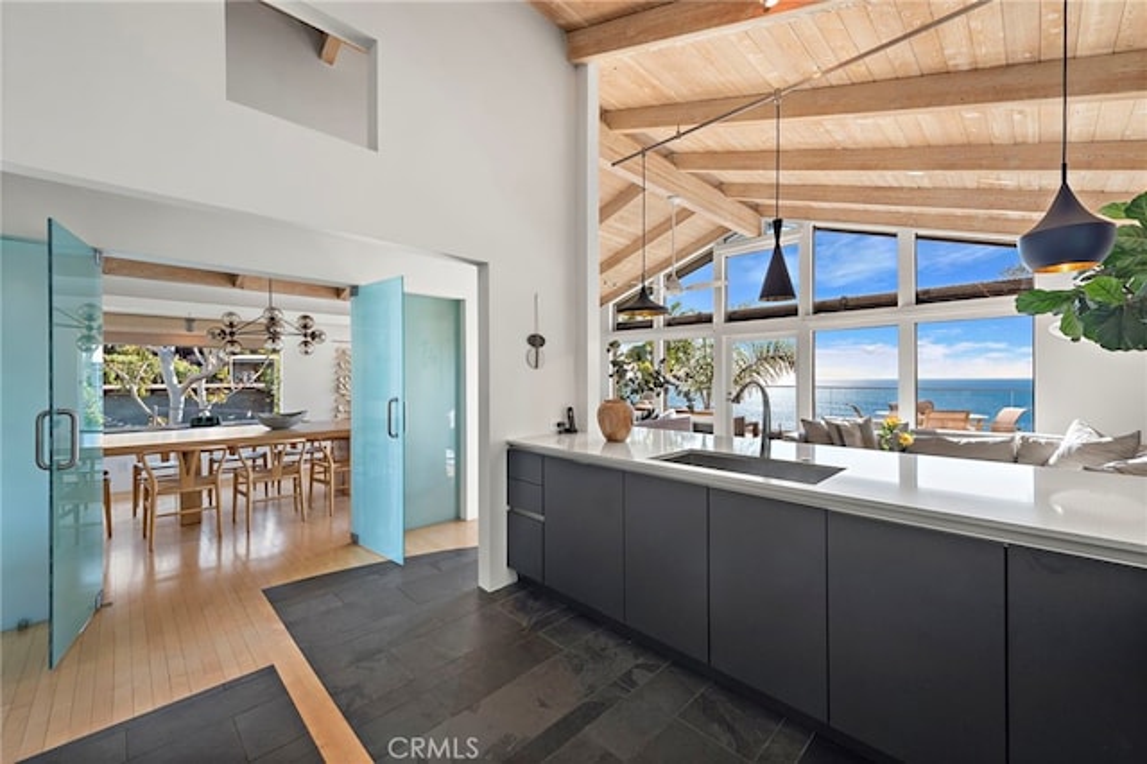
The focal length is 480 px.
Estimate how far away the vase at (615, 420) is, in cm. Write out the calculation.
Edges: (615, 397), (615, 443)
True size ≈ 27.2 cm
Apparent size = 443 - 397 = 46 px
Depth = focal length * true size / apparent size = 480 * 27.2 / 46 = 283.8 cm
